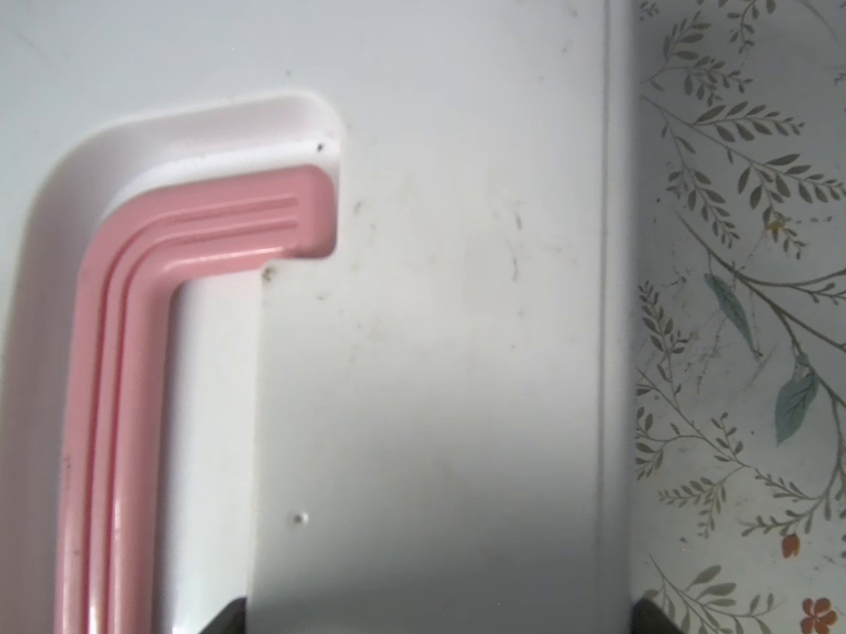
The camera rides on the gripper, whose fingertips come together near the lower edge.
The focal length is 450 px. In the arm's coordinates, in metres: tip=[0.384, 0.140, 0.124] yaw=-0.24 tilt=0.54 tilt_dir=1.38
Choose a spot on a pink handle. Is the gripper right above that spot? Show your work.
Pink handle: at (187, 233)
Where the gripper would land: (438, 627)
Offset right in the picture ≈ -0.051 m
Offset up in the picture ≈ 0.076 m
Picture right, in the arm's axes = (cos(yaw), sin(yaw)) = (cos(-0.24), sin(-0.24)) = (0.971, -0.238)
Picture up, in the arm's axes = (-sin(yaw), cos(yaw)) = (0.238, 0.971)
Move = offset right * picture right + offset up * picture up = -0.051 * (0.971, -0.238) + 0.076 * (0.238, 0.971) = (-0.031, 0.086) m
New position = tip + move = (0.384, 0.140) + (-0.031, 0.086) = (0.353, 0.226) m
Length of the move = sqrt((-0.031)^2 + 0.086^2) = 0.091 m
Lined up (within 0.02 m)? 0.091 >= 0.02, so no
